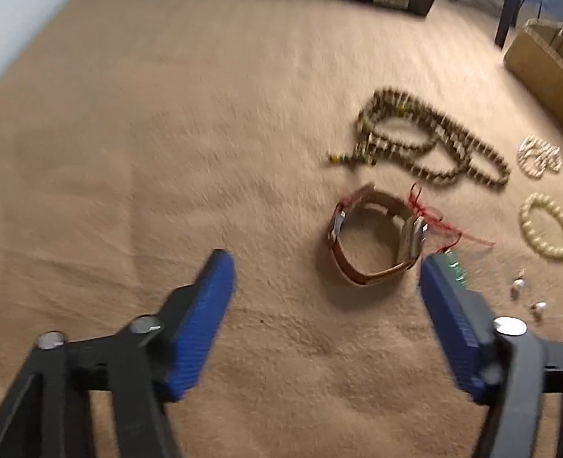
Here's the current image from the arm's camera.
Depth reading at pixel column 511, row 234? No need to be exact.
It's about 0.22 m away.
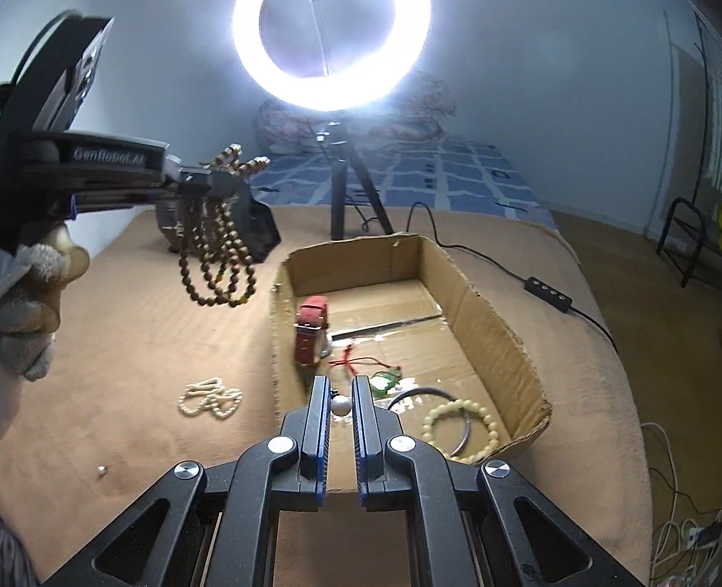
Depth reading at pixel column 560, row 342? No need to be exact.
It's about 0.29 m away.
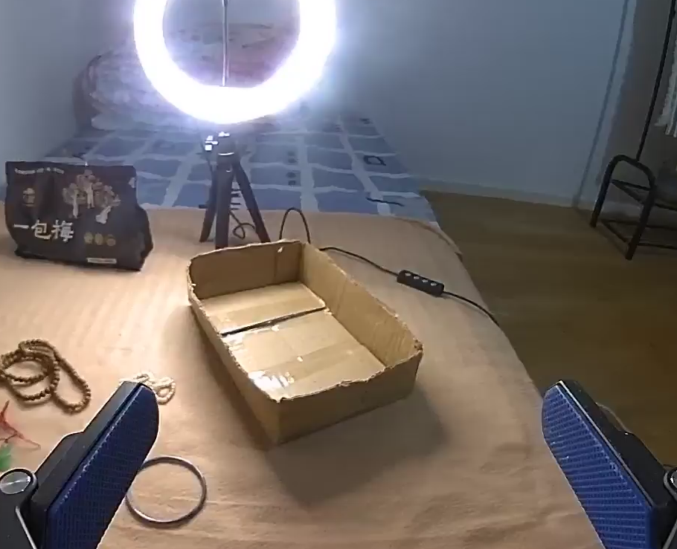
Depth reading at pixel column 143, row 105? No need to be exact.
It's about 1.22 m away.
